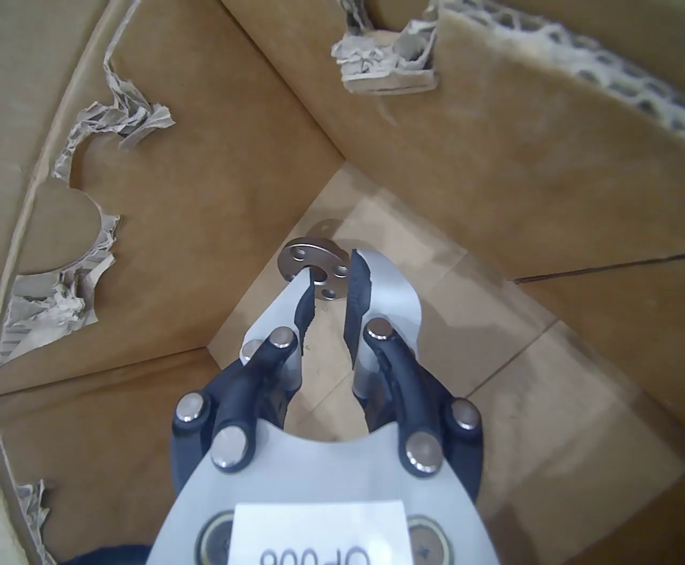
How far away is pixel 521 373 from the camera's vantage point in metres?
0.147

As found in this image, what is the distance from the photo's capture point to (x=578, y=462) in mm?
131

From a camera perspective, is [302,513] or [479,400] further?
[479,400]

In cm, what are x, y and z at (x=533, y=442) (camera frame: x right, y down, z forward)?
(11.8, 10.2, 14.2)

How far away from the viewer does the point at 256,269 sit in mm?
221

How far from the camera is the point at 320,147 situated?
0.590 ft

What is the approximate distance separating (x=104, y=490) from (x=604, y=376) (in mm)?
288

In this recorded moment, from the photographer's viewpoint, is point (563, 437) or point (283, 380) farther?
point (563, 437)

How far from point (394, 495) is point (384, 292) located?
6.3cm

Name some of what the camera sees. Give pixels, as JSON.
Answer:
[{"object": "flange", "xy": [326, 266]}]

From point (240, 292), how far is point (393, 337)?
0.578 feet

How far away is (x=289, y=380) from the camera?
0.086 m

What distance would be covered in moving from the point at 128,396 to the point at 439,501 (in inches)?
8.30

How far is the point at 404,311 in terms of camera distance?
9.7cm

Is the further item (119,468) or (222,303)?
(222,303)

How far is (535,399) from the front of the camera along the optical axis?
14.3 centimetres

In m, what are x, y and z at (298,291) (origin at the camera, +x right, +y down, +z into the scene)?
(-0.016, 0.009, 0.111)

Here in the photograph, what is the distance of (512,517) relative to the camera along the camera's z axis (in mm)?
142
